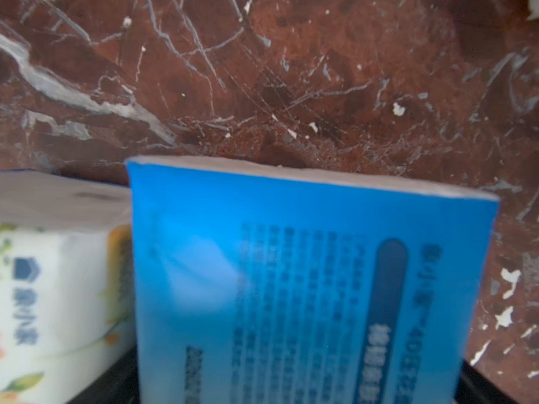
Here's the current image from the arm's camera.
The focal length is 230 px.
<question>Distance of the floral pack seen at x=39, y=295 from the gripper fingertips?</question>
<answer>7.9 centimetres</answer>
